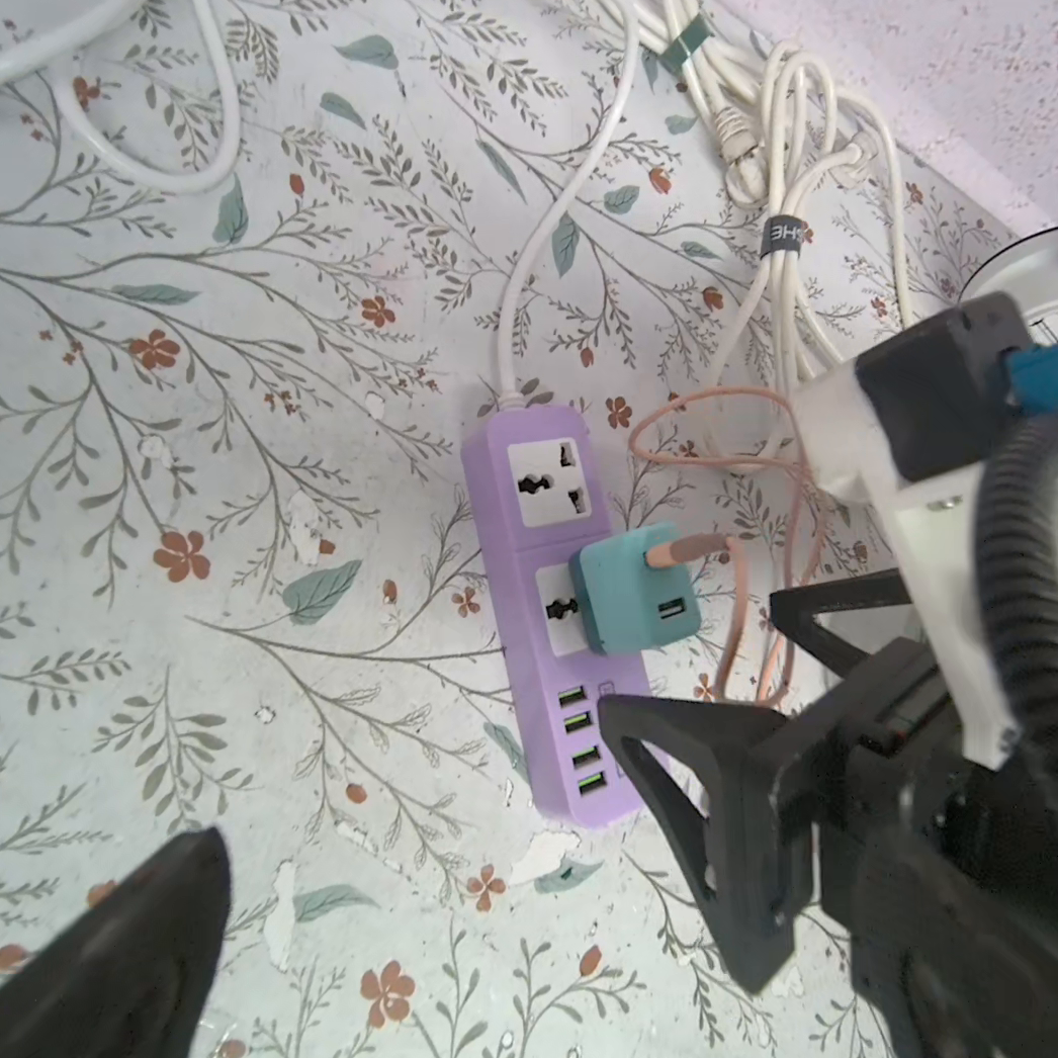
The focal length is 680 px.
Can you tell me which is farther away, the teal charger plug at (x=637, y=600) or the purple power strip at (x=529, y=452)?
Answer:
The purple power strip.
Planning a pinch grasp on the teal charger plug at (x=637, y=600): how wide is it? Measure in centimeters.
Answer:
4.3 centimeters.
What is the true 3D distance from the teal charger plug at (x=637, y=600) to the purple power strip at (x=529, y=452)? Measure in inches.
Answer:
3.1 inches.
